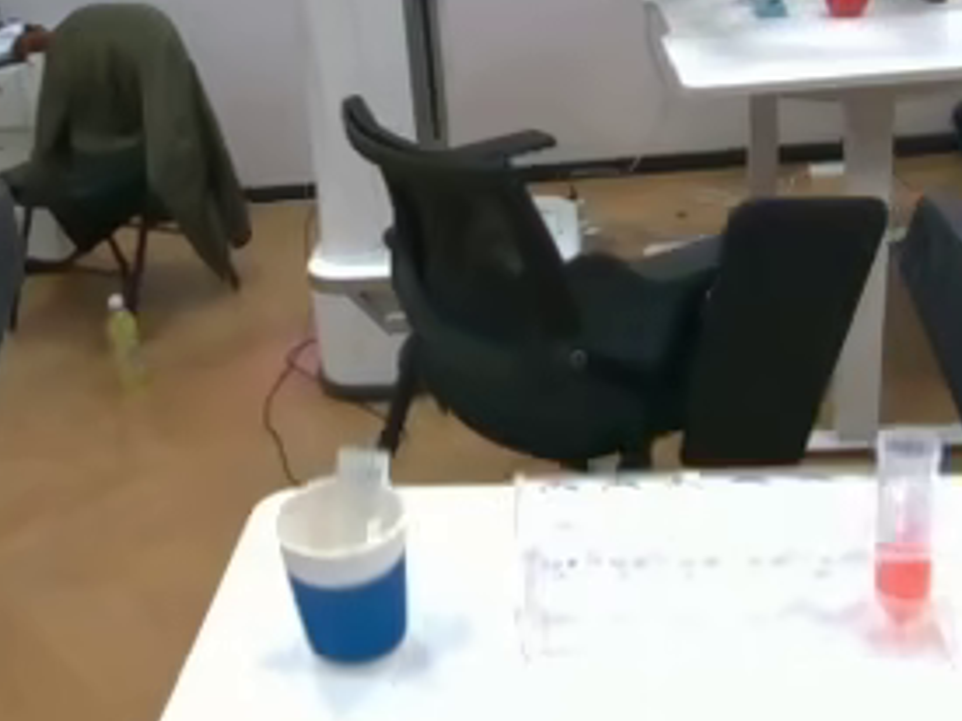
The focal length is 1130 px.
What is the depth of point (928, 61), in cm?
167.3
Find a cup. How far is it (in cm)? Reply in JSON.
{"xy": [341, 523], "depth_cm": 65.9}
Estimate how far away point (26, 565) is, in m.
2.01
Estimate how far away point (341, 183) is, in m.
2.30
